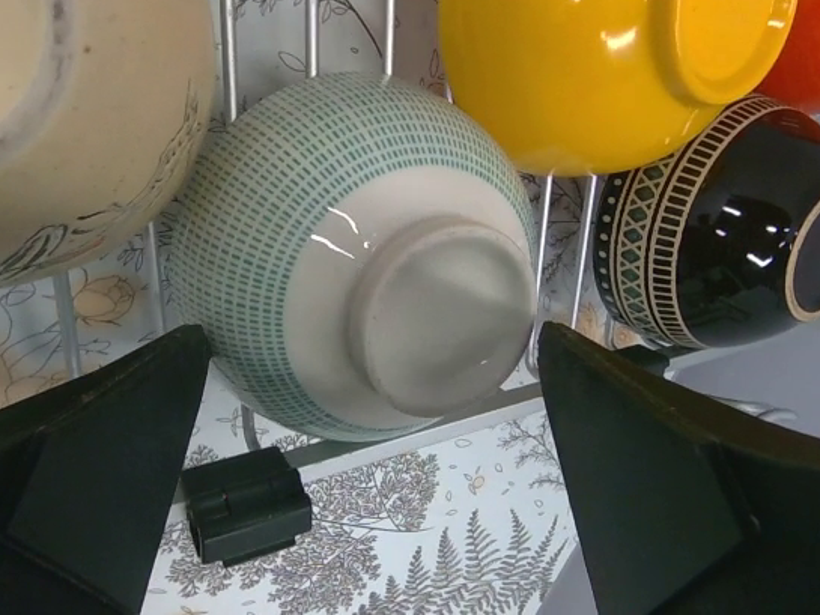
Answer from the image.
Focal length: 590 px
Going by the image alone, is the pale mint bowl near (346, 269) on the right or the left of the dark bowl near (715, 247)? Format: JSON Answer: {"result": "left"}
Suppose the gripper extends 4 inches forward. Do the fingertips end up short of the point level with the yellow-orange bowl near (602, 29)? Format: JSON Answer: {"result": false}
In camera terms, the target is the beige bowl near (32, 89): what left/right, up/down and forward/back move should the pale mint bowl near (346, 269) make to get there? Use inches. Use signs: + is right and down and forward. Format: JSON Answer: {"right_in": -1.6, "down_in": -1.0, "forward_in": -2.0}
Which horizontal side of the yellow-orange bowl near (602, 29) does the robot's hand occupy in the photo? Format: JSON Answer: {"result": "left"}
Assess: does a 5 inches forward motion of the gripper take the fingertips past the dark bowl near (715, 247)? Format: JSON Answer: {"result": true}
